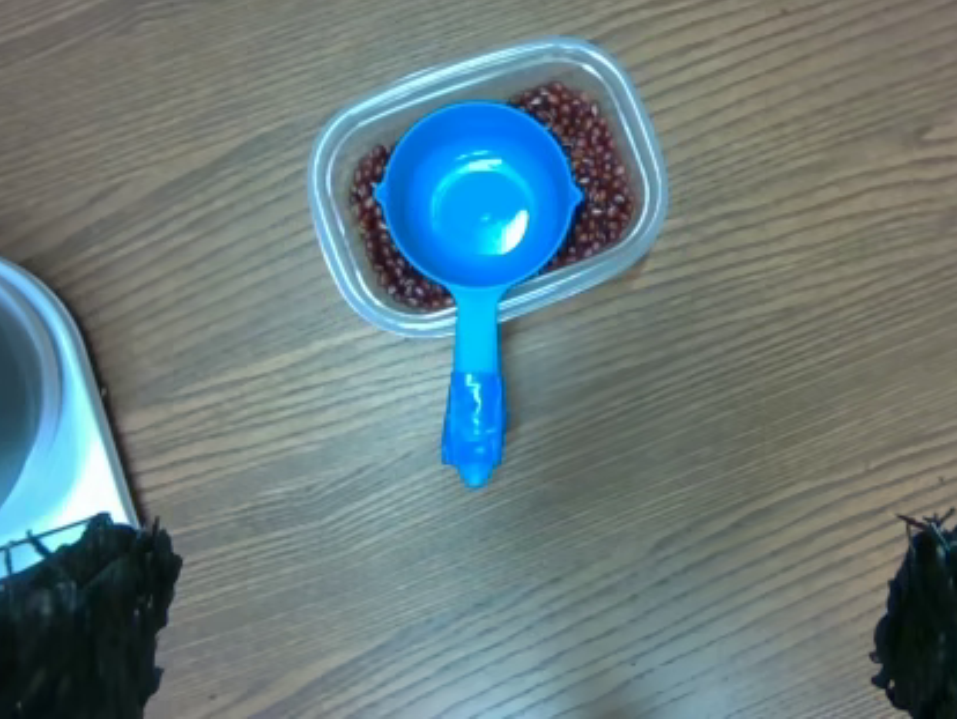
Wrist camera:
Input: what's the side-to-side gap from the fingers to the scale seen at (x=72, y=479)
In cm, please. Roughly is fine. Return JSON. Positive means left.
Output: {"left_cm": 24}
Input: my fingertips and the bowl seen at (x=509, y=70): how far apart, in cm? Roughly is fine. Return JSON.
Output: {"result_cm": 29}
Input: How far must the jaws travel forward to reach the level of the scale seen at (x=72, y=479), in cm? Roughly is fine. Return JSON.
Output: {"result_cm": 23}
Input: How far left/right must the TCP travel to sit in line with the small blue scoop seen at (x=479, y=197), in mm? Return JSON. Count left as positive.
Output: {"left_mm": 31}
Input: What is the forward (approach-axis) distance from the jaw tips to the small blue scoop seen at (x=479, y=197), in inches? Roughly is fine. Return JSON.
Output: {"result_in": 12}
